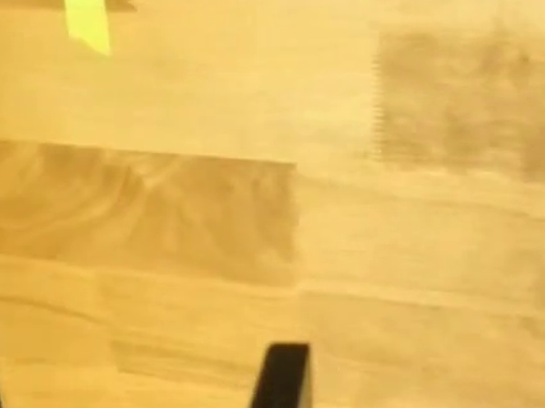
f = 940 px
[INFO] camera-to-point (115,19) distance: 52.8 cm
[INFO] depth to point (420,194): 48.9 cm
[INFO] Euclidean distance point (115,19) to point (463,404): 28.8 cm
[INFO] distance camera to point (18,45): 55.8 cm
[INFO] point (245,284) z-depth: 55.1 cm
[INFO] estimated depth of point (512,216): 47.2 cm
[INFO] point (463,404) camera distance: 52.3 cm
